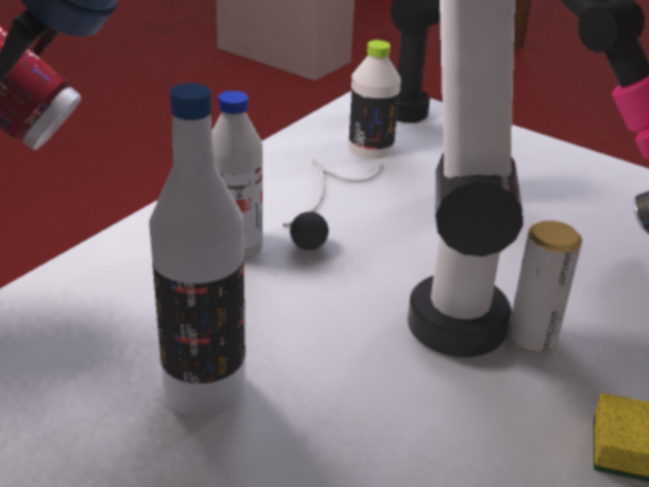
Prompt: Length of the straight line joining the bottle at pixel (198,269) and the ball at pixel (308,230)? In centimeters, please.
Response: 30.0 cm.

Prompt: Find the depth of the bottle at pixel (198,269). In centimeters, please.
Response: 69.4 cm.

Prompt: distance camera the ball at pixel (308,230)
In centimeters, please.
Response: 98.0 cm.

